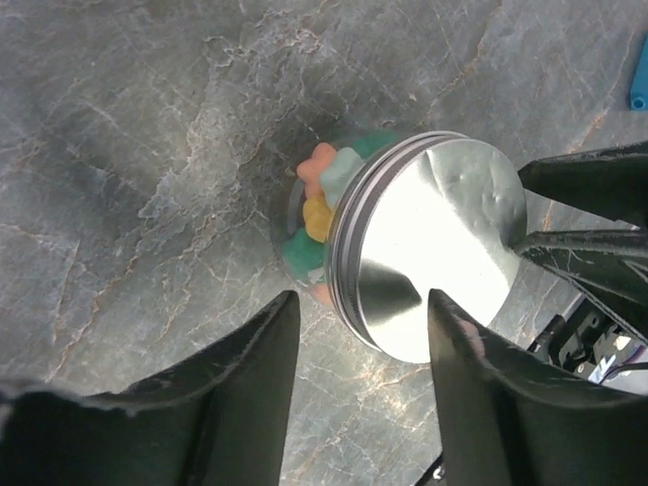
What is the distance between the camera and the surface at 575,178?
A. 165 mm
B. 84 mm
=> A
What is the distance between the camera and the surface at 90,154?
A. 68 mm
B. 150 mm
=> B
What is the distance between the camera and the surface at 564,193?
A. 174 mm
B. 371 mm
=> A
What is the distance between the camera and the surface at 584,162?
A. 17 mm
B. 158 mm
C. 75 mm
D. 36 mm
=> B
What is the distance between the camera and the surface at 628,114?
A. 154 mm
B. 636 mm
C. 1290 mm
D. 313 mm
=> D
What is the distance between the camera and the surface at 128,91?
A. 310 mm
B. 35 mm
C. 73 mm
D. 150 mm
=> D
